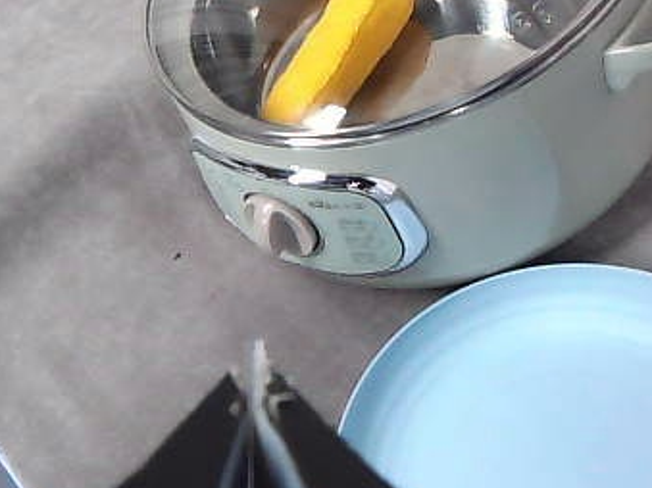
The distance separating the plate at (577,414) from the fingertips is 28.6 cm.
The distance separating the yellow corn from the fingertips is 36.1 cm.
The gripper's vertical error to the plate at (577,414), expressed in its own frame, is 14.1 cm down.
